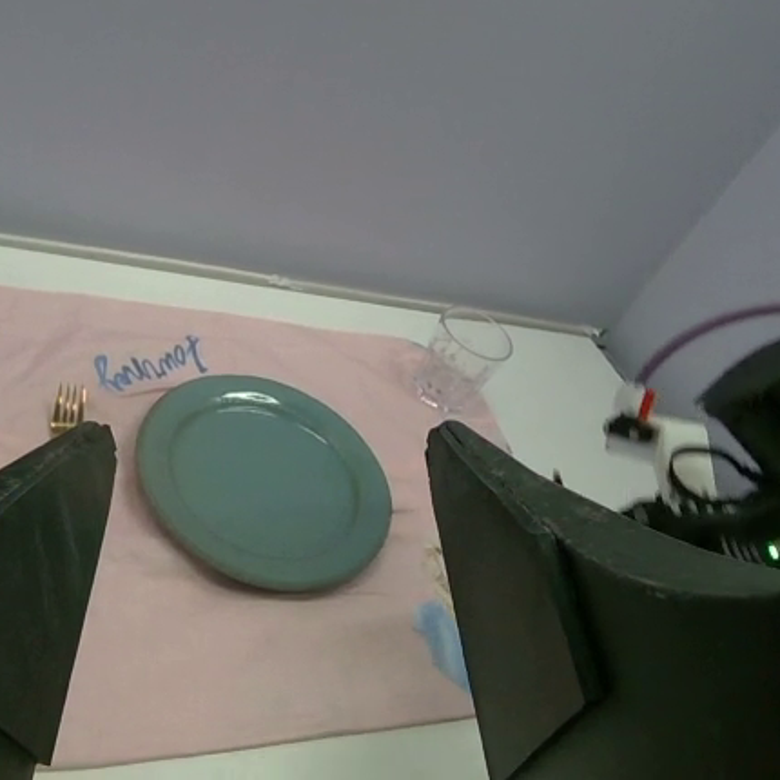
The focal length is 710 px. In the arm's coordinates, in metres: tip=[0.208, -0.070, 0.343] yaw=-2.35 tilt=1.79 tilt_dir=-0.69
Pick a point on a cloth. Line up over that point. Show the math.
Cloth: at (195, 663)
Where the gripper would land: below the image
Offset right in the image ≈ 0.058 m
Offset up in the image ≈ 0.133 m
Image right, in the arm's axes = (cos(yaw), sin(yaw)) = (cos(-2.35), sin(-2.35)) = (-0.703, -0.711)
Image up, in the arm's axes = (-sin(yaw), cos(yaw)) = (0.711, -0.703)
Move = offset right × image right + offset up × image up = 0.058 × (-0.703, -0.711) + 0.133 × (0.711, -0.703) = (0.054, -0.135) m
Goal = tip + move = (0.208, -0.070) + (0.054, -0.135) = (0.262, -0.205) m
Distance to move = √(0.054² + (-0.135)²) = 0.145 m
Lined up to begin with (within 0.02 m)? 0.145 ≥ 0.02, so no
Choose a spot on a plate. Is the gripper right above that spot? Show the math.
Plate: at (260, 479)
Where the gripper would land: below the image
Offset right in the image ≈ 0.091 m
Offset up in the image ≈ 0.294 m
Image right, in the arm's axes = (cos(yaw), sin(yaw)) = (cos(-2.35), sin(-2.35)) = (-0.703, -0.711)
Image up, in the arm's axes = (-sin(yaw), cos(yaw)) = (0.711, -0.703)
Move = offset right × image right + offset up × image up = 0.091 × (-0.703, -0.711) + 0.294 × (0.711, -0.703) = (0.145, -0.271) m
Goal = tip + move = (0.208, -0.070) + (0.145, -0.271) = (0.353, -0.341) m
Distance to move = √(0.145² + (-0.271)²) = 0.307 m
Lined up (within 0.02 m)? 0.307 ≥ 0.02, so no
